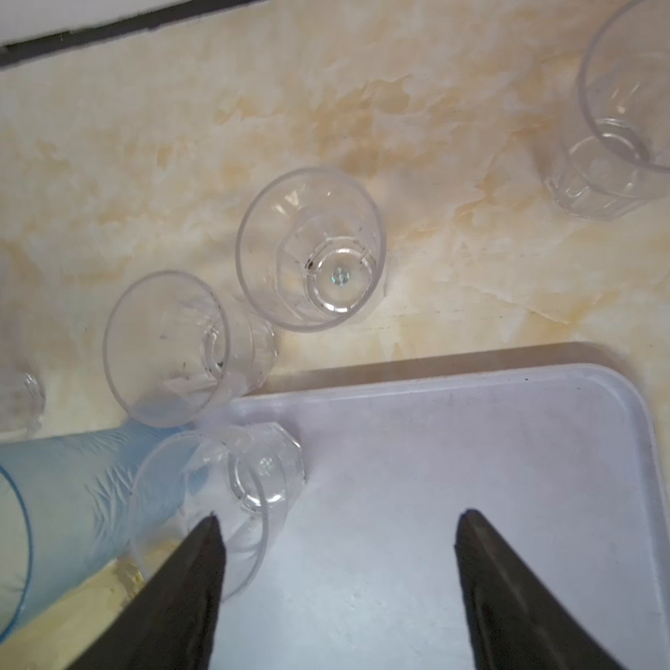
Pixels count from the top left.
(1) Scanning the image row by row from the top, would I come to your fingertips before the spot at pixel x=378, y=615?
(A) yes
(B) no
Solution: A
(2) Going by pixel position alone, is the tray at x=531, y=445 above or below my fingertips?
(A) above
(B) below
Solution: A
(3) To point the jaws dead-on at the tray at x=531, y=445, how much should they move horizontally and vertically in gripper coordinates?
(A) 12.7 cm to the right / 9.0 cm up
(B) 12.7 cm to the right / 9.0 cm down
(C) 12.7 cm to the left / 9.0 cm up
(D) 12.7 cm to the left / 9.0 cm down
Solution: B
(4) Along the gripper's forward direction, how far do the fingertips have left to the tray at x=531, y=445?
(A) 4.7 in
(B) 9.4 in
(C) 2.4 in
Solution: A
